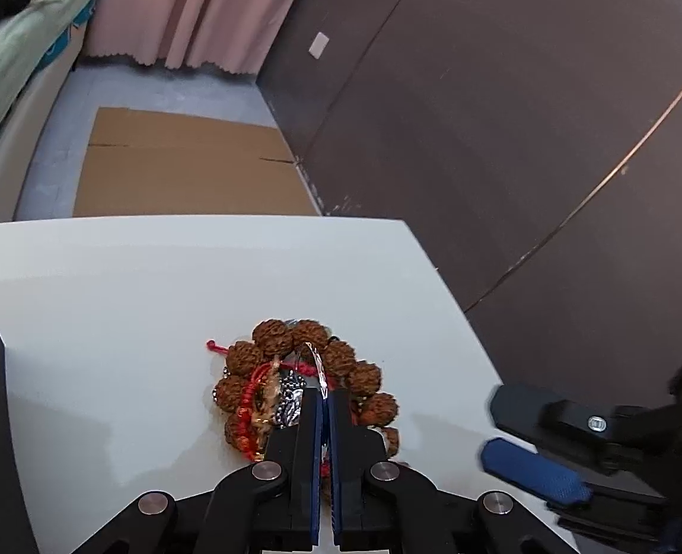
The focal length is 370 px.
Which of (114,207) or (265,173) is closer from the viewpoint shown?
(114,207)

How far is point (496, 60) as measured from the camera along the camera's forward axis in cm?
60.1

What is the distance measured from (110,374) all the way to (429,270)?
0.258 metres

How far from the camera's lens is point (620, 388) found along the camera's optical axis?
42.9cm

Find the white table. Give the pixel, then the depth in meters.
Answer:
(140, 295), 0.171 meters

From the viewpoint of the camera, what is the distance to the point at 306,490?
73mm

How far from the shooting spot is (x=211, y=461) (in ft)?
0.457

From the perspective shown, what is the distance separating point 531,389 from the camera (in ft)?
0.366

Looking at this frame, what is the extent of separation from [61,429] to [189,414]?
0.202 feet

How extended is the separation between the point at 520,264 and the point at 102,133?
3.721 feet

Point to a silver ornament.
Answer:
(290, 401)

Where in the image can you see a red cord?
(244,422)

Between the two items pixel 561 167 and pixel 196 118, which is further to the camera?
pixel 196 118

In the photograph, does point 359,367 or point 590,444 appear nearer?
point 590,444

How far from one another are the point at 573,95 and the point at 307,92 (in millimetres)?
907

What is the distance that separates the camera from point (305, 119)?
116.5cm

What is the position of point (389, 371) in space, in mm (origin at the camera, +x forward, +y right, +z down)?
(223, 31, 59)

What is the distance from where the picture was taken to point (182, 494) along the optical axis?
0.403 ft

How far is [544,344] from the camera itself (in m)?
0.549

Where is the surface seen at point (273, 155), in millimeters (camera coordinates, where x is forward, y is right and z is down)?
(1176, -223, -416)
